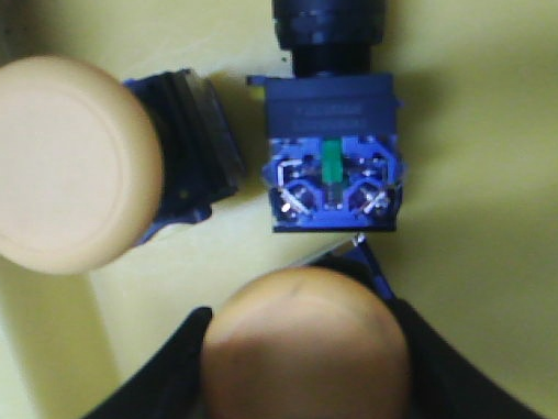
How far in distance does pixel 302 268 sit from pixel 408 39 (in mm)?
92

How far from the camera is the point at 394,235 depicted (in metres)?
0.165

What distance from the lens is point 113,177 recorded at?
0.307 feet

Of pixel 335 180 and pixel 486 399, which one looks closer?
pixel 486 399

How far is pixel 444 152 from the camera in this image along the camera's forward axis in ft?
0.523

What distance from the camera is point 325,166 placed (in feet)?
0.448

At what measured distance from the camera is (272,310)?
9.2 centimetres

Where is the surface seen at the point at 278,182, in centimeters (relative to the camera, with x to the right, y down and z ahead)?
(0.0, -0.7, 14.0)

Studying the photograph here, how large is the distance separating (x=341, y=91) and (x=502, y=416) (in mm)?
85

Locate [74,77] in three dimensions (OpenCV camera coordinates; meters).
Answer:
(-0.035, -0.022, 0.093)

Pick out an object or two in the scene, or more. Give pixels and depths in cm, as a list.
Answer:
- yellow tray (519,167): 15.7 cm

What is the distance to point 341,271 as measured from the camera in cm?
12.7

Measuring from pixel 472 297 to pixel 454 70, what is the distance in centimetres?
6.9

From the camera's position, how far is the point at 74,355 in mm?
173

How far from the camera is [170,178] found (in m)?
0.131

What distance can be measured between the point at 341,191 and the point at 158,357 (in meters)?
0.066

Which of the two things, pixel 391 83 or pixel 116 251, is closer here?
pixel 116 251

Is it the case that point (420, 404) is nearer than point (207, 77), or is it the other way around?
point (420, 404)
